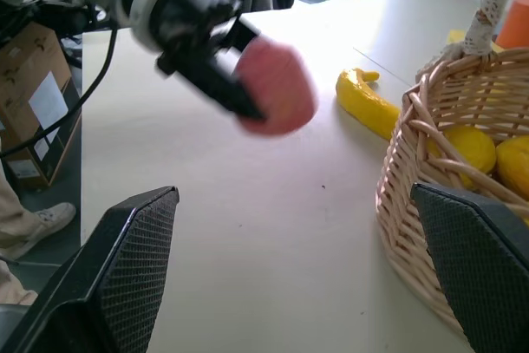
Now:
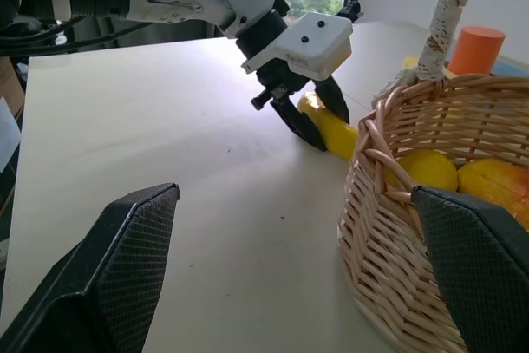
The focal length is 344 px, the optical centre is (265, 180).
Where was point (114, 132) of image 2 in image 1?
[164, 104]
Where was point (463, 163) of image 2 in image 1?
[505, 139]
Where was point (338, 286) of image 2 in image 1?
[376, 249]
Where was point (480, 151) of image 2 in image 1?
[523, 127]
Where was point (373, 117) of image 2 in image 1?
[417, 90]
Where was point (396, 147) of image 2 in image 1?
[437, 121]
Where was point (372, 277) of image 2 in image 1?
[409, 239]
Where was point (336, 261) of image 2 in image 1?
[374, 227]
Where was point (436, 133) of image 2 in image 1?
[479, 108]
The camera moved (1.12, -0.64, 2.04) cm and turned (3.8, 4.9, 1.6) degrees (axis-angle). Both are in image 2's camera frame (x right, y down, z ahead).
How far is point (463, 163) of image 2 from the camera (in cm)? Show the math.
In image 1: (505, 139)
Lens distortion: small
Corrected for the turn = (505, 139) rotated by (-3.8, -4.9, -1.6) degrees = (462, 158)
Shift in y = 158 - 163 = -5 px, too small to triangulate
Estimated depth ~ 28.3 cm
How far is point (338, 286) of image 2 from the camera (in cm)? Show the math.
In image 1: (376, 249)
Lens distortion: small
Corrected for the turn = (376, 249) rotated by (-3.8, -4.9, -1.6) degrees = (348, 268)
Shift in y = 268 - 286 = -18 px
Pixels from centre = 268 - 180 = 88 px
Depth = (focal length * move down - pixels from centre * move ahead) / shift = (344 * (-0.64) - 88 * 2.04) / (-18) = (-220.16 - 179.52) / (-18) = -399.68 / (-18) = 22.2 cm
